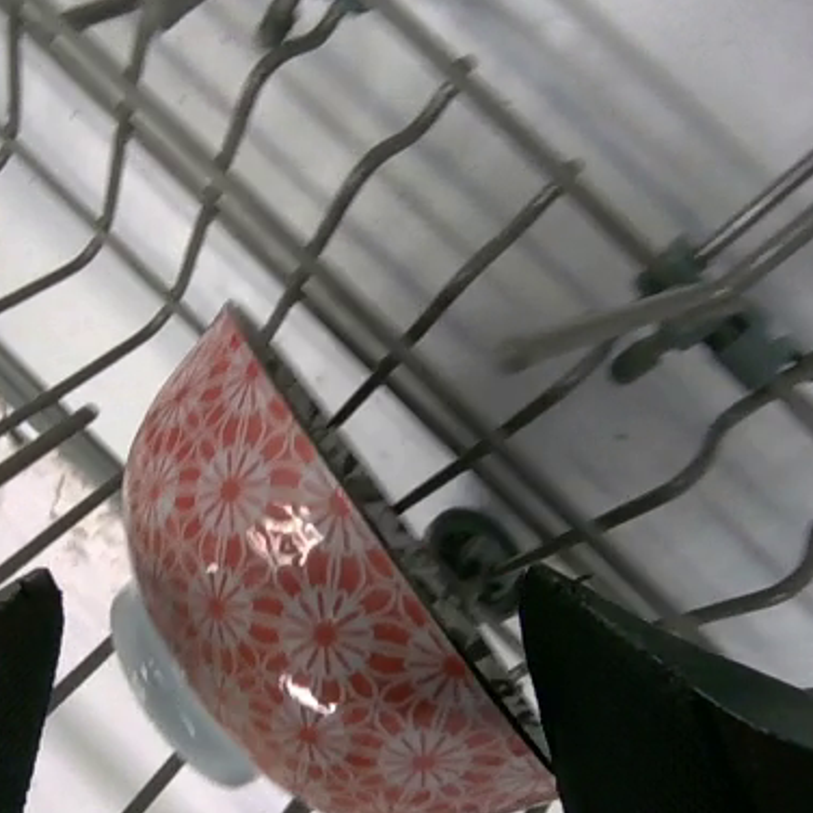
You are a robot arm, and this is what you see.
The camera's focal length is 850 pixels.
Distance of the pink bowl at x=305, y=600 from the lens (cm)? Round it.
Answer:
12
